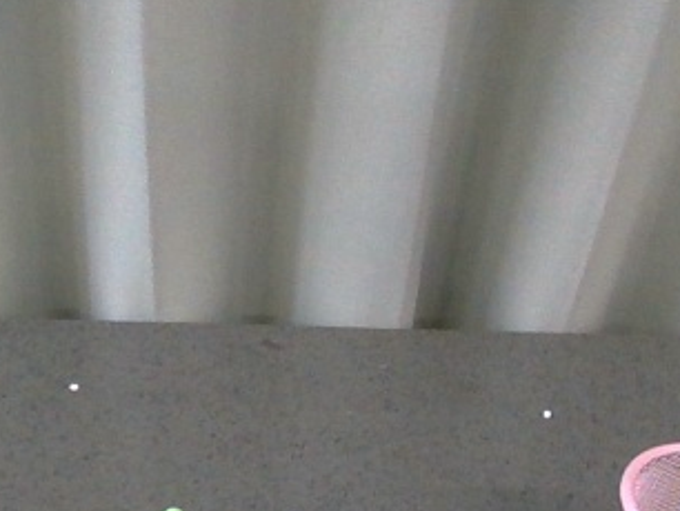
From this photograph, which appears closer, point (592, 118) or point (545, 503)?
point (545, 503)

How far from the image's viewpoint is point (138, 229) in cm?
59.8

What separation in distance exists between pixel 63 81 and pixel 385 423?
30.6 centimetres

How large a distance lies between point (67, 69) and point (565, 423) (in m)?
0.40

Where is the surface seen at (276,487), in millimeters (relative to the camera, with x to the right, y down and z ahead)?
(-36, 133, 499)

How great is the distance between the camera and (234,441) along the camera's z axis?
0.53 m

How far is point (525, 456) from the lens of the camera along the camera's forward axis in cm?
55.1

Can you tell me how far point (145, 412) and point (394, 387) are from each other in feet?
0.55

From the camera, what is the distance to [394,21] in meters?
0.55

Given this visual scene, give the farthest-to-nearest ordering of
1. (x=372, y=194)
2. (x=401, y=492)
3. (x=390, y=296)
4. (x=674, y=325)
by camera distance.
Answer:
(x=674, y=325)
(x=390, y=296)
(x=372, y=194)
(x=401, y=492)

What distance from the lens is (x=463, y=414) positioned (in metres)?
0.58

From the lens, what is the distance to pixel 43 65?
1.872ft

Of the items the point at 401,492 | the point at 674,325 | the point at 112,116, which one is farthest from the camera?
the point at 674,325

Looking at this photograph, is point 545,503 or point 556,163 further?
point 556,163

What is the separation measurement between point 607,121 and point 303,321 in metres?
0.25

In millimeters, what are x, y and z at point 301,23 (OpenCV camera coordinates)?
(-26, -146, 574)

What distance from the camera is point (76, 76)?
0.57 m

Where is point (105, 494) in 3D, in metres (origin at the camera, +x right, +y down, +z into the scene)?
(-0.131, 0.133, 0.477)

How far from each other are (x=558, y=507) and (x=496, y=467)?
0.04 meters

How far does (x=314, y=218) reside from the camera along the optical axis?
2.077ft

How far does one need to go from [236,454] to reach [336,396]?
91 mm

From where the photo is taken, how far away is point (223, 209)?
61.5 centimetres

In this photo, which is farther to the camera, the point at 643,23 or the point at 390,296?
the point at 390,296
